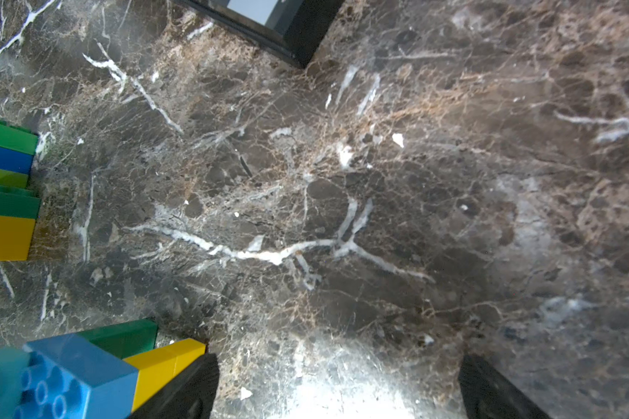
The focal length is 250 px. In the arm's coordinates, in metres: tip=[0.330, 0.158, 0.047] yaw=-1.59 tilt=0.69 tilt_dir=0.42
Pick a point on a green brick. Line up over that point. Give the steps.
Green brick: pixel (124, 336)
Where the gripper would land: (362, 338)
Offset right in the picture: about -0.150 m
Offset up in the picture: about -0.007 m
Picture right, in the arm's axes = (cos(yaw), sin(yaw)) = (cos(-1.59), sin(-1.59)) = (-0.019, -1.000)
Picture up, in the arm's axes = (-sin(yaw), cos(yaw)) = (1.000, -0.019)
Move = offset right * picture right + offset up * picture up = -0.150 * (-0.019, -1.000) + (-0.007) * (1.000, -0.019) = (-0.004, 0.150) m
New position = tip + move = (0.330, 0.158) + (-0.004, 0.150) = (0.326, 0.308) m
Length of the move = sqrt((-0.004)^2 + 0.150^2) = 0.150 m
Lined up before the move (within 0.02 m)? 0.150 >= 0.02, so no
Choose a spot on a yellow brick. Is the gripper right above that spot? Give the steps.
Yellow brick: pixel (165, 363)
Where the gripper would land: (362, 338)
Offset right in the picture: about -0.105 m
Offset up in the picture: about -0.016 m
Picture right, in the arm's axes = (cos(yaw), sin(yaw)) = (cos(-1.59), sin(-1.59)) = (-0.019, -1.000)
Picture up, in the arm's axes = (-sin(yaw), cos(yaw)) = (1.000, -0.019)
Move = offset right * picture right + offset up * picture up = -0.105 * (-0.019, -1.000) + (-0.016) * (1.000, -0.019) = (-0.014, 0.105) m
New position = tip + move = (0.330, 0.158) + (-0.014, 0.105) = (0.316, 0.263) m
Length of the move = sqrt((-0.014)^2 + 0.105^2) = 0.106 m
Lined up (within 0.02 m)? 0.106 >= 0.02, so no
